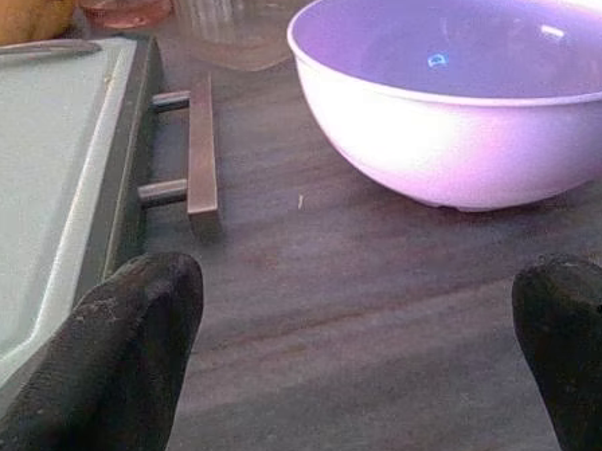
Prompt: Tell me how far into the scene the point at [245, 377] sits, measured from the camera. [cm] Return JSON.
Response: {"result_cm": 14.8}

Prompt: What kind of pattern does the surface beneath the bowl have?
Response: It has a streaky, wood-grain pattern.

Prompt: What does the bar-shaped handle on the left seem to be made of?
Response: Metal

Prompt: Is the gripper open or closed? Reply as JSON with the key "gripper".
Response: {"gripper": "open"}

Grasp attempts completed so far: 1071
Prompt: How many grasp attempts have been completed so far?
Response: 1071 grasp attempts

